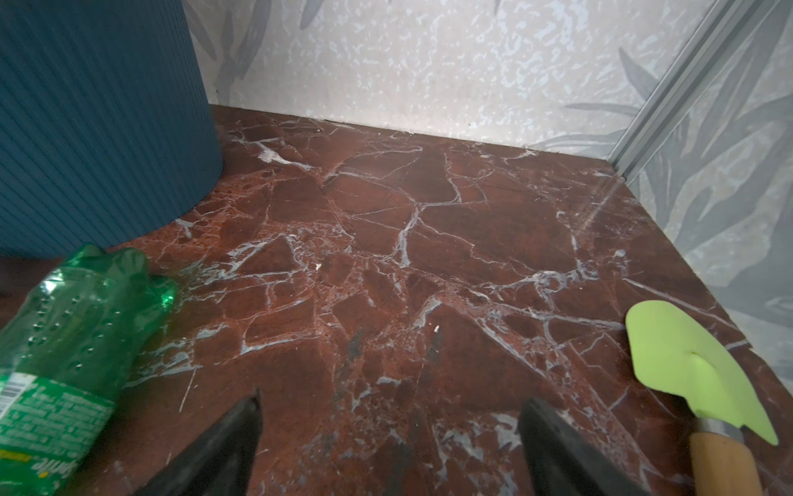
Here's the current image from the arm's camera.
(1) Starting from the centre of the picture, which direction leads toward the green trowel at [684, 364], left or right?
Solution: Right.
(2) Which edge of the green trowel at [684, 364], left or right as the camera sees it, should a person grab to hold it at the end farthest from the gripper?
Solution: Right.
